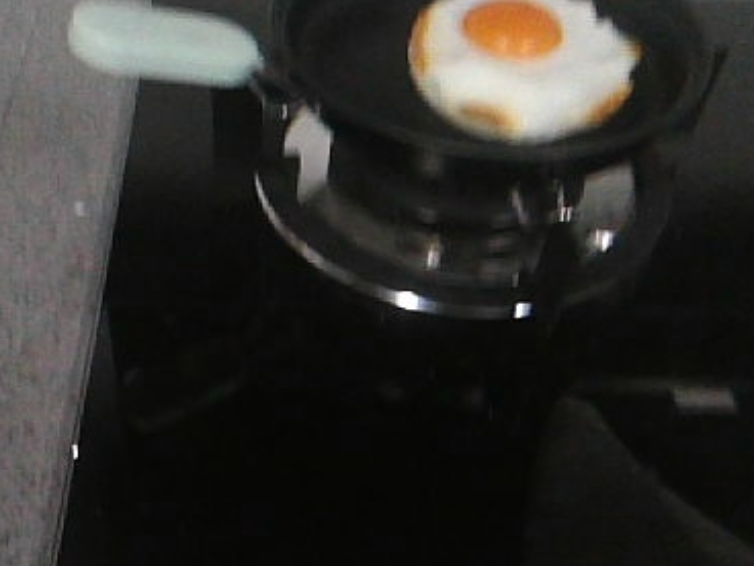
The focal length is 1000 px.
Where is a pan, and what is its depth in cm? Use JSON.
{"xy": [349, 3], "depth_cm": 42.3}
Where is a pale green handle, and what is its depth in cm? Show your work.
Location: (117, 35)
Opposite edges: (68, 31), (261, 56)
Size in pixels = sqrt((261 - 68)^2 + (56 - 31)^2) = 195 px
Real size ≈ 6.5 cm
Distance = focal length * real size / size in pixels = 1000 * 6.5 / 195 = 33.3 cm
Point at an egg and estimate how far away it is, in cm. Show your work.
Location: (517, 60)
Opposite edges: (408, 60), (638, 60)
Size in pixels = 638 - 408 = 230 px
Real size ≈ 8.9 cm
Distance = focal length * real size / size in pixels = 1000 * 8.9 / 230 = 38.7 cm
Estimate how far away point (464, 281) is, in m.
0.387
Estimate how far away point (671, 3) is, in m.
0.395
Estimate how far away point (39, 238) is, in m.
0.418
